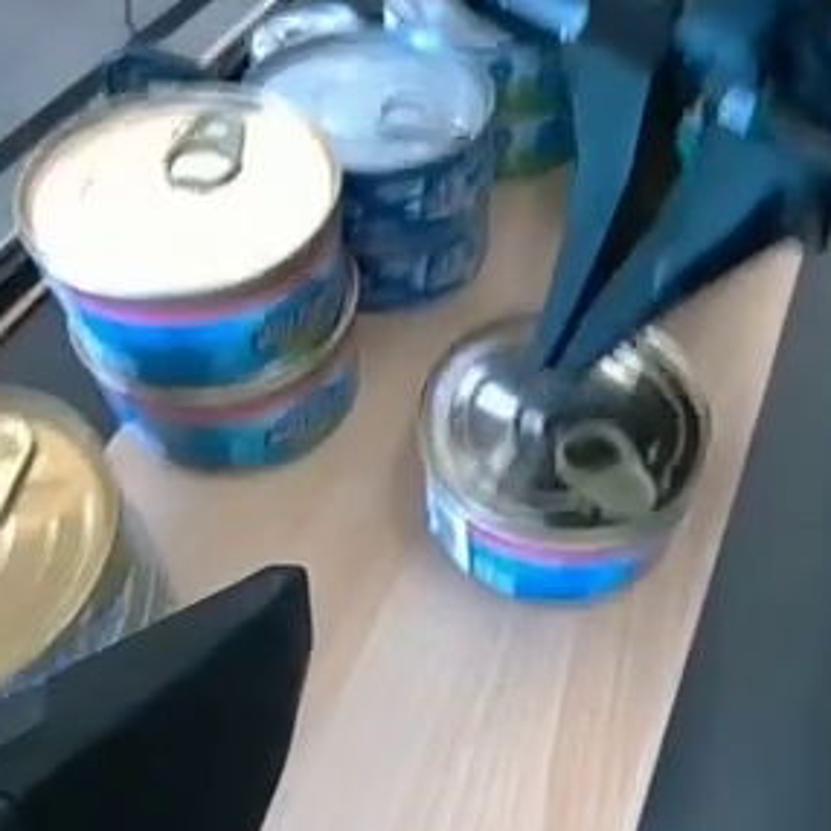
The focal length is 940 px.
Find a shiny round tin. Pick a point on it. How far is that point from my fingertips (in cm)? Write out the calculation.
Where the fingertips would meet: pixel (638, 603), depth ≈ 11.0 cm
Shiny round tin: pixel (399, 97), depth ≈ 31.5 cm
Ahead = object depth - fingertip depth = 31.5 - 11.0 = 20.5 cm
Right of the fingertips ≈ -6.1 cm
Down from the fingertips ≈ -13.3 cm
Total distance = √(ahead² + right² + down²) = √(20.5² + (-6.1)² + (-13.3)²) = 25.2 cm
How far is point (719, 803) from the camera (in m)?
0.389
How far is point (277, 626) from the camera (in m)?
0.095
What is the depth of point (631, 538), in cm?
25.6
